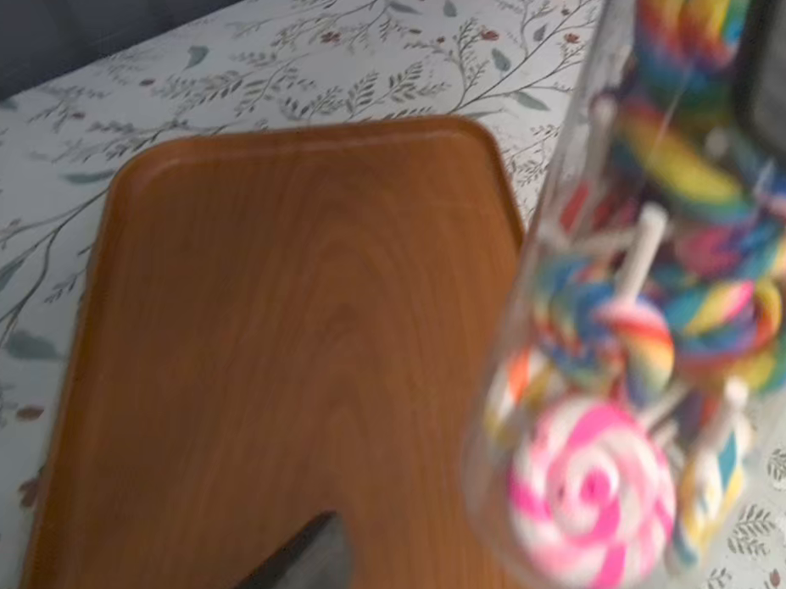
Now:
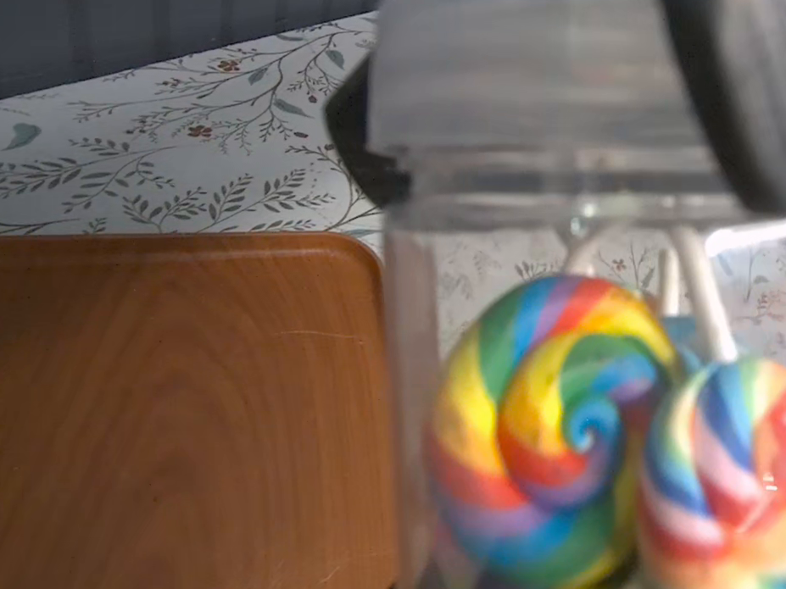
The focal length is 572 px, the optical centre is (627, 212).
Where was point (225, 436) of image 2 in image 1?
[381, 289]
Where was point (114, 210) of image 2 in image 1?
[272, 111]
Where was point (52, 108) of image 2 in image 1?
[215, 30]
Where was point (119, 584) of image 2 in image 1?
[316, 398]
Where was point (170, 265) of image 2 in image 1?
[322, 153]
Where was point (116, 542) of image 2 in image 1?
[310, 368]
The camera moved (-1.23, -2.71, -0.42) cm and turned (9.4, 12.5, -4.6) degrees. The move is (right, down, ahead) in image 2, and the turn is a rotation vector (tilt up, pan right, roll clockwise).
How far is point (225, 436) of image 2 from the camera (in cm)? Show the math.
Match in image 1: (381, 289)
Lens distortion: small, but non-square pixels can throw off triangulation
Depth by eye ≈ 28.2 cm
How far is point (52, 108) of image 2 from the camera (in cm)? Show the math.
Match in image 1: (215, 30)
Lens distortion: small, but non-square pixels can throw off triangulation
Depth by eye ≈ 38.5 cm
